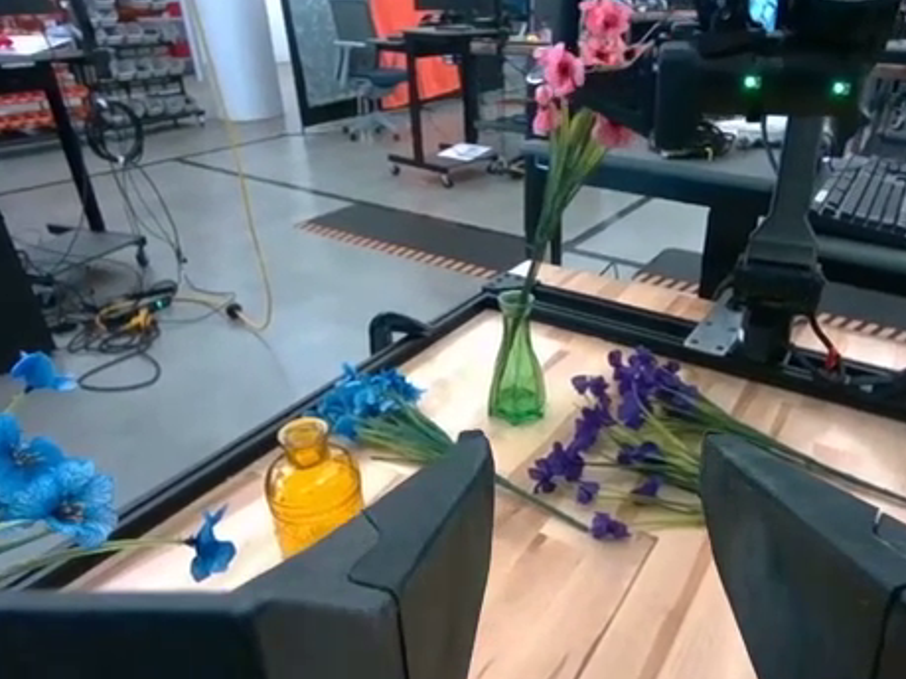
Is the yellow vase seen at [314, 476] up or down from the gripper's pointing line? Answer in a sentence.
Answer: In the gripper's own frame, pointing straight at the yellow vase seen at [314, 476] requires the gripper to move down.
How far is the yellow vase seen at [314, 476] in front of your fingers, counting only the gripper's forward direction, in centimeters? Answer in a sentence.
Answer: The approach-axis offset between the TCP and the yellow vase seen at [314, 476] is 28.2 centimeters.
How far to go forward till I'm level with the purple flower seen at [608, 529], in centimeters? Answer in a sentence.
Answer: Depth-wise, along the approach, the purple flower seen at [608, 529] lies in front of the fingers by 34.3 centimeters.
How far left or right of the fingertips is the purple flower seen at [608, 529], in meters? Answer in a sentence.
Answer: The TCP must translate sideways to align with the purple flower seen at [608, 529], by 0.043 meters to the right.
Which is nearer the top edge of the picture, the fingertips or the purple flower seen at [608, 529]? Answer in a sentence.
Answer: The fingertips are nearer the top of the picture than the purple flower seen at [608, 529].
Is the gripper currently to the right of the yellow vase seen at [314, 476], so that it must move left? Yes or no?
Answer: yes
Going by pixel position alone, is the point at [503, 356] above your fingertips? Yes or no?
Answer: Yes.
